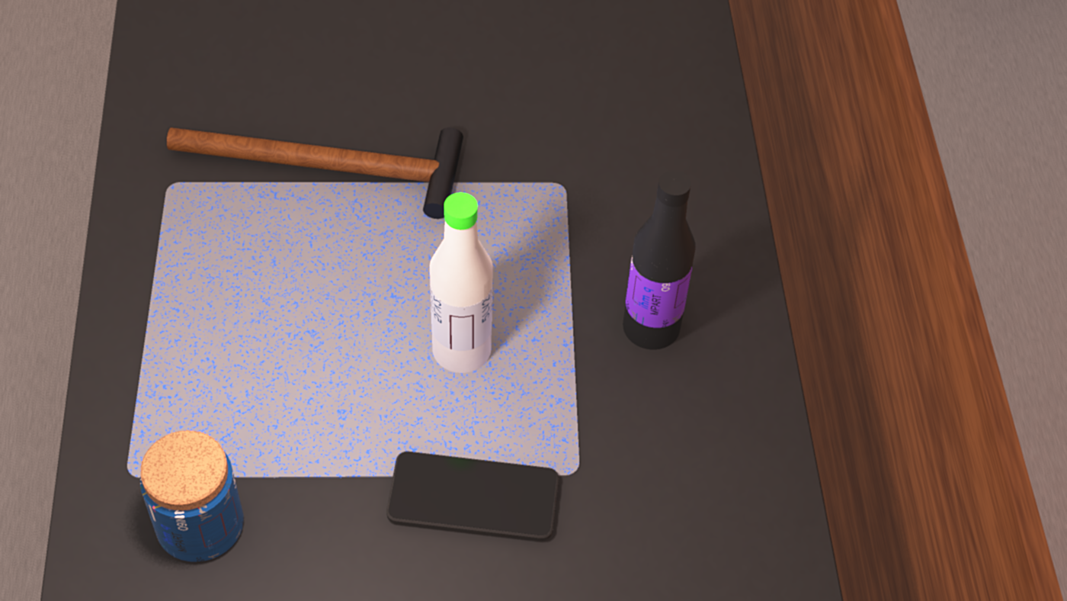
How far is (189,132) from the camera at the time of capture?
5.751 feet

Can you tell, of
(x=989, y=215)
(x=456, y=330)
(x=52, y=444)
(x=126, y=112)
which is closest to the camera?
(x=456, y=330)

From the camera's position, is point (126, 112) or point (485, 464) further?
point (126, 112)

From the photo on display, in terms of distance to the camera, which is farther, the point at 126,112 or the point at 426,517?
the point at 126,112

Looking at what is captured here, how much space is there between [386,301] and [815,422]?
0.65 m

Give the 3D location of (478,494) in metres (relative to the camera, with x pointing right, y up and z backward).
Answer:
(-0.053, -0.185, -1.521)

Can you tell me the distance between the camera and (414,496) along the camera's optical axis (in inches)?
59.72

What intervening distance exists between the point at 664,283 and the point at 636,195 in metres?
0.23

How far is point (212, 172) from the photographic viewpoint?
1756 millimetres

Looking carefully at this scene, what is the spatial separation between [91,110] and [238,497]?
4.902ft

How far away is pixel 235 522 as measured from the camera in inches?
57.86

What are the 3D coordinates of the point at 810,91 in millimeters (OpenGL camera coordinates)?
(349, 262, -2002)

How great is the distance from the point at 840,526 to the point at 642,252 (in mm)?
572

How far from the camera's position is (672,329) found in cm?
161.9

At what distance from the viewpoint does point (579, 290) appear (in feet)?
5.51

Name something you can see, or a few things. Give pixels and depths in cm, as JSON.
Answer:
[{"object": "jar", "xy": [191, 496], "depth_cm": 139.5}, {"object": "hammer", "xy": [337, 159], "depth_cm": 174.1}]

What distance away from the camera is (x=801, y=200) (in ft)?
6.79

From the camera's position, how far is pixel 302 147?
1.75m
